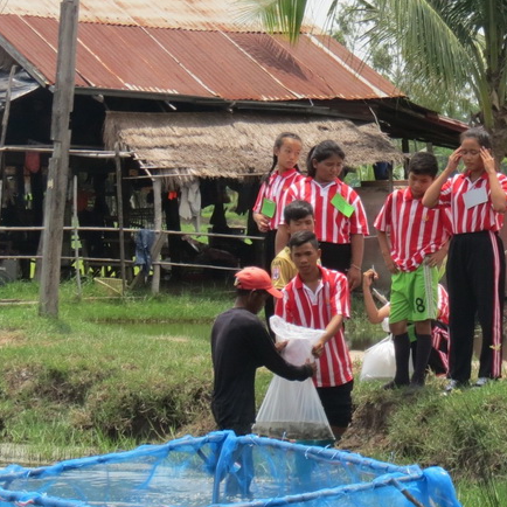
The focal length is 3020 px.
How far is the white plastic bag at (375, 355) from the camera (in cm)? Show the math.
Opposite edges: (389, 334), (389, 381)
Real size ≈ 32.9 cm
Size in the image = 381 - 334 = 47 px
Depth = focal length * real size / size in the image = 3020 * 32.9 / 47 = 2114.0 cm
